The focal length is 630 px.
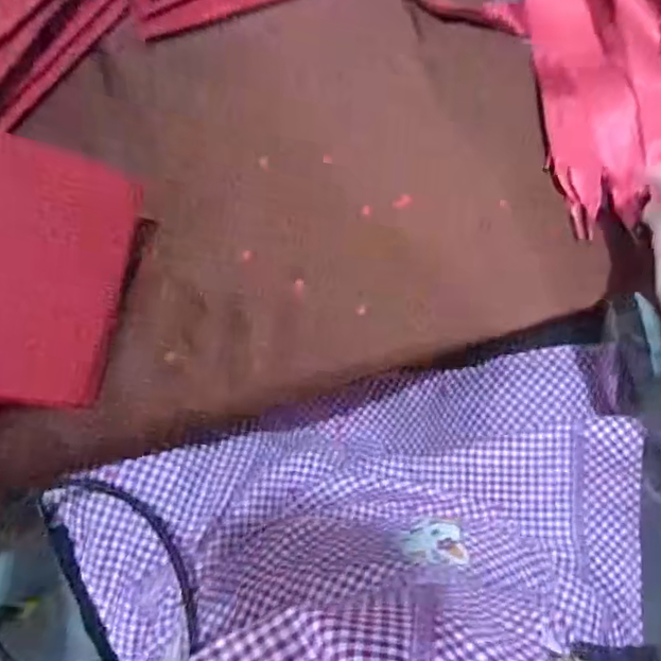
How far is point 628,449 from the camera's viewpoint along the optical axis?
398mm

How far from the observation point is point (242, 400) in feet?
1.390

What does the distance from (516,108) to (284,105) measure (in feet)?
0.508

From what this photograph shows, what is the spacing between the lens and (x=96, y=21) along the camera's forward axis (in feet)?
1.497

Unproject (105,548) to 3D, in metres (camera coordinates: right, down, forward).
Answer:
(-0.144, 0.146, 0.438)

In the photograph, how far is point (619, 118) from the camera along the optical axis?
1.323 ft

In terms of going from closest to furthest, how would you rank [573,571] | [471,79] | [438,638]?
[438,638]
[573,571]
[471,79]

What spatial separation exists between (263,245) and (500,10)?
22.8 centimetres

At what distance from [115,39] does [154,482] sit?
0.959 ft

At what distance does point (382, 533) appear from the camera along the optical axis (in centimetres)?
40.1

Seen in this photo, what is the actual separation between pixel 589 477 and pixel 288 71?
13.67 inches

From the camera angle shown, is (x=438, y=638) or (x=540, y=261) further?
(x=540, y=261)

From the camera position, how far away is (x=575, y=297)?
404mm

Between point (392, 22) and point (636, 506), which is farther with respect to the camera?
point (392, 22)

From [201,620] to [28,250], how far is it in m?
0.260

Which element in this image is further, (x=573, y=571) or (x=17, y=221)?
(x=17, y=221)

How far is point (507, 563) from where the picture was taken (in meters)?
0.368

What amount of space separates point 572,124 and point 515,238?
0.085 m

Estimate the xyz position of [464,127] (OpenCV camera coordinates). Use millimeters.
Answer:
(93, -136, 429)

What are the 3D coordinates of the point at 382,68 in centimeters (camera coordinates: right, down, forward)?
(3.9, -17.6, 44.3)

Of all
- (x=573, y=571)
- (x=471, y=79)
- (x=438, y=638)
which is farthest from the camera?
(x=471, y=79)

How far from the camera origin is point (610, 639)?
1.218 ft

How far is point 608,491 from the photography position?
1.346 feet
